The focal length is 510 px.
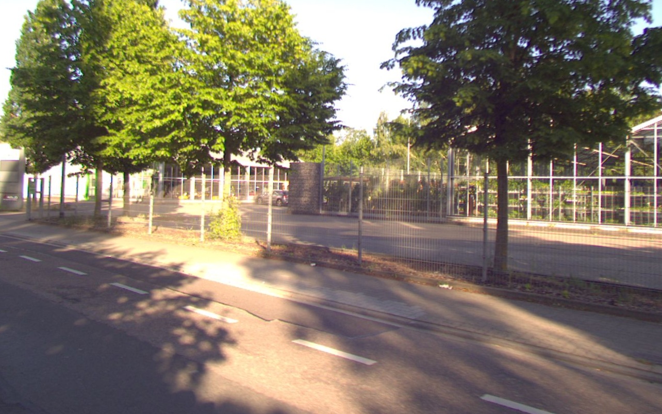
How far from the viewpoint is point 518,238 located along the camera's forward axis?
16.0m

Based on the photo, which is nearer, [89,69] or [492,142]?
[492,142]

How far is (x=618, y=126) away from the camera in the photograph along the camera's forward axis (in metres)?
7.48

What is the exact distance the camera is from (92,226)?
50.9 ft

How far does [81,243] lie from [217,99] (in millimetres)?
4352

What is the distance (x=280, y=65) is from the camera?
1167 cm

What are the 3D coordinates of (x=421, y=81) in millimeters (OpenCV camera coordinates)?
(1485, -2005, 8314)

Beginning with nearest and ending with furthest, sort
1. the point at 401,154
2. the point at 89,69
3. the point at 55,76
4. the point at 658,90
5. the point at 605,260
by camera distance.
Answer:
the point at 658,90
the point at 605,260
the point at 55,76
the point at 89,69
the point at 401,154

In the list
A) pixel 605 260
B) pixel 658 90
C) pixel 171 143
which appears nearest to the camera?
pixel 658 90

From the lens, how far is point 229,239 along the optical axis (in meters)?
11.7

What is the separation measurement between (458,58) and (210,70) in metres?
6.79

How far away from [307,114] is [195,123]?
277 centimetres

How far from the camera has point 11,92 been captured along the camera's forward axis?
2883cm

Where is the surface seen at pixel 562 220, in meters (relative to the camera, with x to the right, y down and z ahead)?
(9.55, 0.55, 21.26)

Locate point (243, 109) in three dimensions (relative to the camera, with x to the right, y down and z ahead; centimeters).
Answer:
(-189, -206, 1105)

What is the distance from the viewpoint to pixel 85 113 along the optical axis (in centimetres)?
1847

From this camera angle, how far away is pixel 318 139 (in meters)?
11.8

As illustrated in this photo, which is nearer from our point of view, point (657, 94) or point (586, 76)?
point (657, 94)

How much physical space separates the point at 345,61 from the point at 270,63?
8.43ft

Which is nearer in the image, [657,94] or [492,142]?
[657,94]

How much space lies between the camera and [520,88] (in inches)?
298

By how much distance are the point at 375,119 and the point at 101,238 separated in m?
7.19

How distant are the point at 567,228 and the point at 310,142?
13.1 m
